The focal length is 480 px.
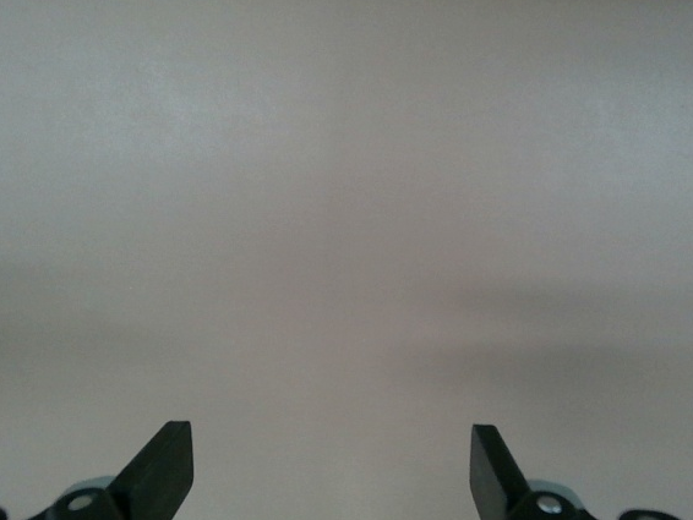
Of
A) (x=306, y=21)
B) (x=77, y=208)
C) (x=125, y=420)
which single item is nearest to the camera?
(x=306, y=21)

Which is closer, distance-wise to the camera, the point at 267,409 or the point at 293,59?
the point at 293,59

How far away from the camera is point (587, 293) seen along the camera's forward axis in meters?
0.542

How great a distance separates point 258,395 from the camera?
1.899 feet

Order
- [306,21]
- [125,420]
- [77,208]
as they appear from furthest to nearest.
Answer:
1. [125,420]
2. [77,208]
3. [306,21]

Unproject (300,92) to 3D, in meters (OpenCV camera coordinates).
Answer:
(-0.049, -0.182, 0.516)

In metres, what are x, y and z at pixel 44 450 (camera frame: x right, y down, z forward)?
(-0.375, 0.238, 0.600)

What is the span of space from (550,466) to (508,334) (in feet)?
0.607

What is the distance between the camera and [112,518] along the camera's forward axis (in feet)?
0.348

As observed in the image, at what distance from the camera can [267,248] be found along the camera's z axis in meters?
0.547

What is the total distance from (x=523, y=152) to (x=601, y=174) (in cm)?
9.3

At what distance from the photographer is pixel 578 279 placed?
540 millimetres

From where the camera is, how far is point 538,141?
1.691ft

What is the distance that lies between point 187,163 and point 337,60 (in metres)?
0.199

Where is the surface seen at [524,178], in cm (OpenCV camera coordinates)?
(20.0, -9.2, 52.3)

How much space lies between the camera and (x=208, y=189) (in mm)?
538

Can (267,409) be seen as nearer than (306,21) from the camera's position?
No

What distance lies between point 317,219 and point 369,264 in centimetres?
7.8

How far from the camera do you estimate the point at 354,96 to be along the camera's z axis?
515mm

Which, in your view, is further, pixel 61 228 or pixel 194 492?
pixel 194 492

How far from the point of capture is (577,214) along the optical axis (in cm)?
52.7

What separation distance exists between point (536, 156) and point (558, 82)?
81 millimetres

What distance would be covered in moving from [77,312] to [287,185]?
0.291 meters
